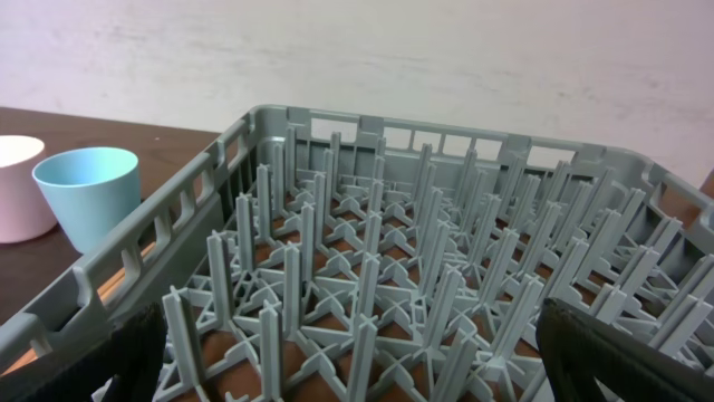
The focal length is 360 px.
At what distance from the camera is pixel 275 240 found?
37.6 cm

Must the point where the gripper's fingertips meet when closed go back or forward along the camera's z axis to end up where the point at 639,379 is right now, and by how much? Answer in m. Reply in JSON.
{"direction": "back", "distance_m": 0.032}

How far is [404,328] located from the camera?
29.1cm

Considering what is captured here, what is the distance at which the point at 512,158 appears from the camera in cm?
46.1

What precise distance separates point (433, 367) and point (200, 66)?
1.796ft

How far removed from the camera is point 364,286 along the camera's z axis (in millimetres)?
300

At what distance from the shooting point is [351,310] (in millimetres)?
301

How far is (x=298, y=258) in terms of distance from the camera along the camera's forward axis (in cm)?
24.0

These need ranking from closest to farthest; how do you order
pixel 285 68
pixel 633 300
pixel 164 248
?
pixel 164 248 < pixel 633 300 < pixel 285 68

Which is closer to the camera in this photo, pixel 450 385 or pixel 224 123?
pixel 450 385

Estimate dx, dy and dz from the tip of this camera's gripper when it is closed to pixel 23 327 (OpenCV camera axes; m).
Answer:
(-0.149, 0.023, 0.068)

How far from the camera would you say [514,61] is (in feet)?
1.74

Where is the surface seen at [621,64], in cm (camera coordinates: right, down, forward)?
(38.7, -19.4, 51.7)

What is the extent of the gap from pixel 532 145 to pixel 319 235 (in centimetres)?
29.6

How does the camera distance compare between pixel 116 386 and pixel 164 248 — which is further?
pixel 164 248

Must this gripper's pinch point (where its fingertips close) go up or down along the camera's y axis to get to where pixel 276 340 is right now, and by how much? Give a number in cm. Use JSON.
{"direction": "down", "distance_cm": 4.3}

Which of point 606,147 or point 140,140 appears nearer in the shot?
point 606,147

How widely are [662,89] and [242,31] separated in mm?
629

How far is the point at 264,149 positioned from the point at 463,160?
26.2 centimetres

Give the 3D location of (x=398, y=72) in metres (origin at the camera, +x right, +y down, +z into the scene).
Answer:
(0.069, -0.193, 0.551)

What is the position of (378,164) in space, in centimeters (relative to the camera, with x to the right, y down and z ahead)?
(3.2, -4.4, 46.6)

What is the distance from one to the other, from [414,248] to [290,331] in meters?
0.16

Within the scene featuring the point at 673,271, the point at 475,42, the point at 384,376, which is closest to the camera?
the point at 384,376

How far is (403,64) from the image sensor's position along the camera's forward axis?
54.5 centimetres

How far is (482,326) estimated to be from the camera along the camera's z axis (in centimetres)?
30.2

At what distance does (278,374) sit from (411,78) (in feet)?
1.52

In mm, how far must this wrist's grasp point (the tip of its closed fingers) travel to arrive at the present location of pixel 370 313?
210
